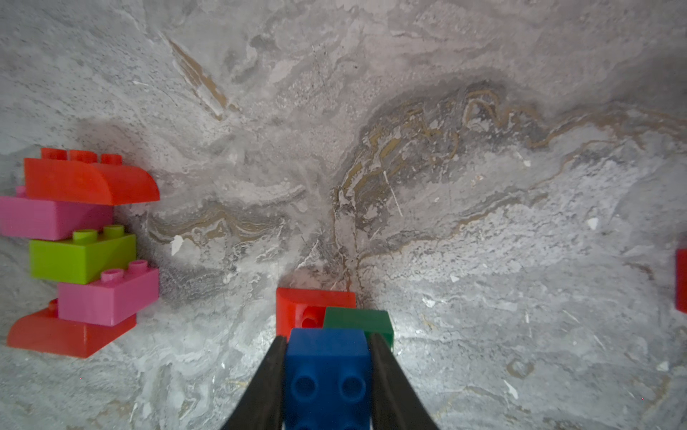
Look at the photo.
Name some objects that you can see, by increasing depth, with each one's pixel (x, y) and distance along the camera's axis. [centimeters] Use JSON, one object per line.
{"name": "green toy block", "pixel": [343, 316], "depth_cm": 11.8}
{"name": "red toy block", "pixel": [80, 178], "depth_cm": 12.1}
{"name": "lime green toy block", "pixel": [81, 259], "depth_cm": 12.4}
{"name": "pink toy block", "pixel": [119, 294], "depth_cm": 12.9}
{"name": "red toy block", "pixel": [296, 308], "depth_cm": 13.0}

